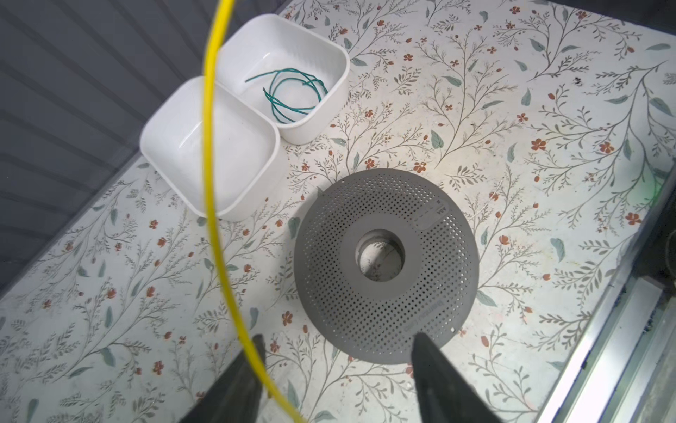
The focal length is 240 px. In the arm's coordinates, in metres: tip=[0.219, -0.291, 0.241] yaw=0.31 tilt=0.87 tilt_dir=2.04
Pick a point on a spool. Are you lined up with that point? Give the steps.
Spool: at (384, 293)
Going straight down, the gripper lands at: (366, 328)
Error right in the image ≈ 0.021 m
Error up in the image ≈ 0.031 m
Image right, in the arm's axes = (cos(yaw), sin(yaw)) = (cos(0.31), sin(0.31)) = (0.952, 0.305)
Image up, in the arm's axes = (-sin(yaw), cos(yaw)) = (-0.305, 0.952)
Move = error right × image right + error up × image up = 0.021 × (0.952, 0.305) + 0.031 × (-0.305, 0.952) = (0.011, 0.036) m
New position = tip + move = (0.219, -0.291) + (0.011, 0.036) = (0.230, -0.255) m
Length of the move = √(0.011² + 0.036²) = 0.038 m
Lined up (within 0.02 m)? 0.038 ≥ 0.02, so no
